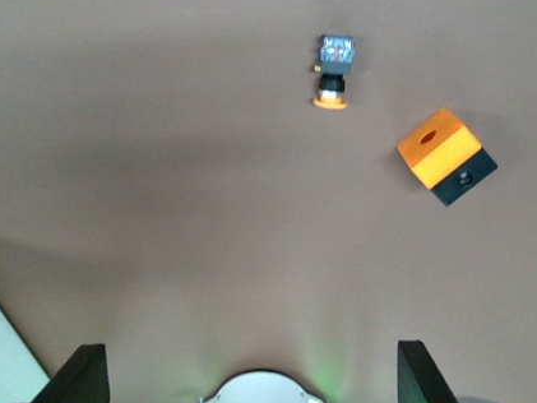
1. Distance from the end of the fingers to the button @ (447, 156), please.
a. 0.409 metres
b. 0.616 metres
a
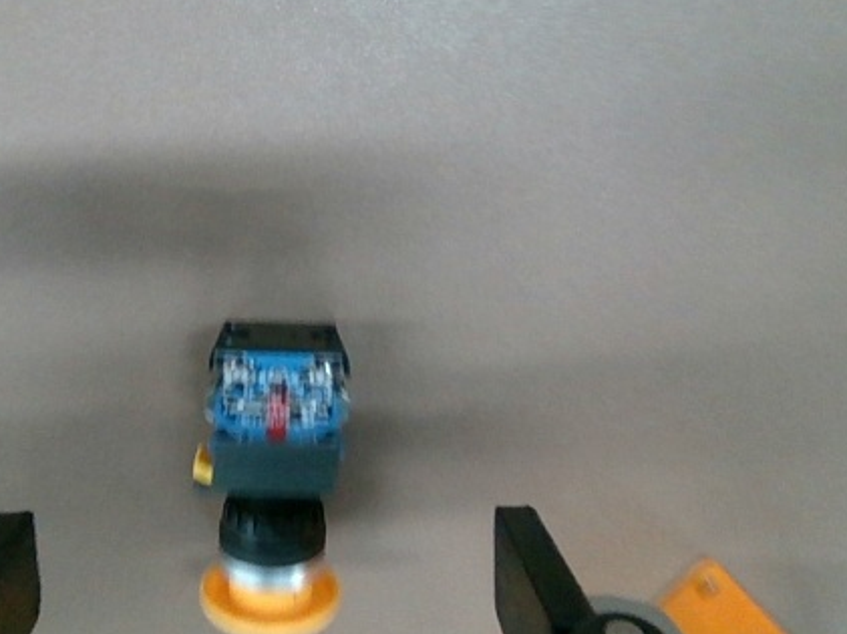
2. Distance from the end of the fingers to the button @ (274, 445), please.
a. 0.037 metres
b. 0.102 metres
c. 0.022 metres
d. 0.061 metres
a
